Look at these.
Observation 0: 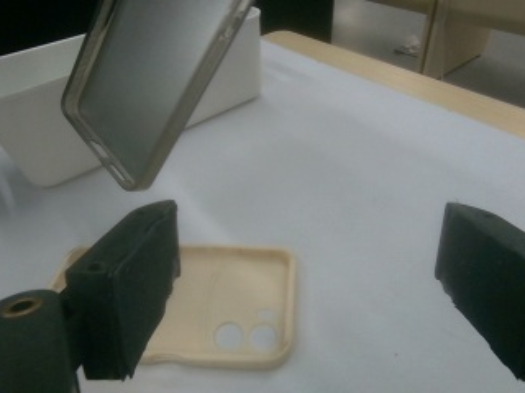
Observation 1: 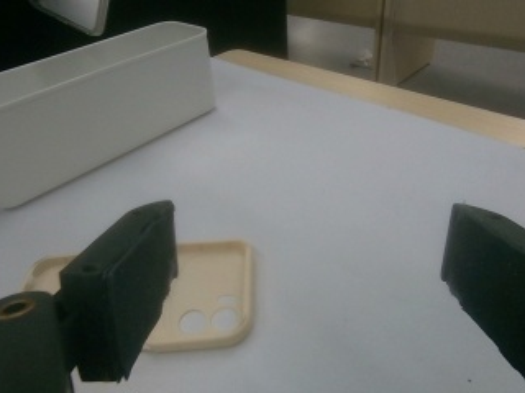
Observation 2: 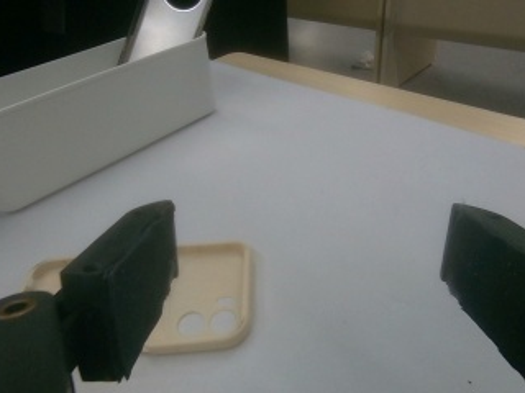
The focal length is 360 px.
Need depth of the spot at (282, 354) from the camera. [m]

It's roughly 0.208 meters from the lens.

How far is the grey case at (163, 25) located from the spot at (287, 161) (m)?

Best guess: 0.223 meters.

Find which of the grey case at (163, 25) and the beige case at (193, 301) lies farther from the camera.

The grey case is further away.

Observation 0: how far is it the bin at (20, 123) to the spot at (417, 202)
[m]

Best guess: 0.327 meters.

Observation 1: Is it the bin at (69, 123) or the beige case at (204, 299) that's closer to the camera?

The nearer one is the beige case.

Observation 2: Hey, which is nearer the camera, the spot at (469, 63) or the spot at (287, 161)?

The spot at (287, 161) is closer.

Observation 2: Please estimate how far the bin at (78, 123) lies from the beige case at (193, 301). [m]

It comes to 0.217 meters.

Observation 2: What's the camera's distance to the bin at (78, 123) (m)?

The depth is 0.346 meters.

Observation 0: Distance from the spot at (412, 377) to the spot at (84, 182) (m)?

Straight line: 0.311 meters.

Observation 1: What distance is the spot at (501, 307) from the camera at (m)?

Close to 0.075 meters.

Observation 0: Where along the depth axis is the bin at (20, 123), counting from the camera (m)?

Somewhere near 0.294 meters.

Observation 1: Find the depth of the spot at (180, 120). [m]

It's about 0.422 meters away.

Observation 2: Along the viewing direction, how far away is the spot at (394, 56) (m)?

About 1.807 meters.

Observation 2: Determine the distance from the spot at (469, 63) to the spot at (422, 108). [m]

Best guess: 2.065 meters.

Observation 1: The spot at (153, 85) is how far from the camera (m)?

Looks like 0.380 meters.

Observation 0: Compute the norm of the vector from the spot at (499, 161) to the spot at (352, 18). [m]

About 2.642 meters, straight-line.

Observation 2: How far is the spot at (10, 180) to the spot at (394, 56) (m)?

Best guess: 1.873 meters.

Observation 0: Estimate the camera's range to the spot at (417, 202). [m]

Looks like 0.282 meters.

